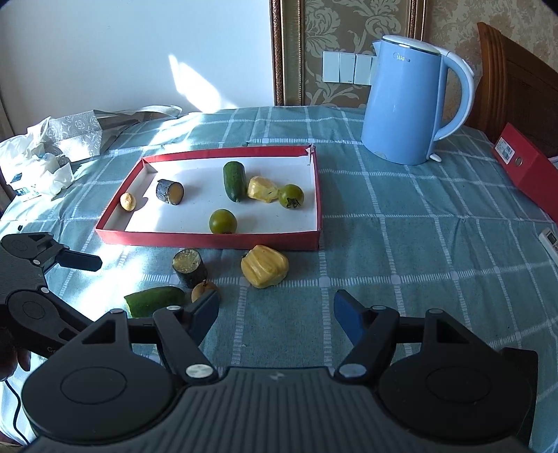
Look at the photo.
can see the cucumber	Yes.
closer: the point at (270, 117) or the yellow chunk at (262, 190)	yellow chunk at (262, 190)
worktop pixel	(419, 244)
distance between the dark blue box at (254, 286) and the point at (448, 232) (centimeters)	Not found.
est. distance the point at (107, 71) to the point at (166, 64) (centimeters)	23.2
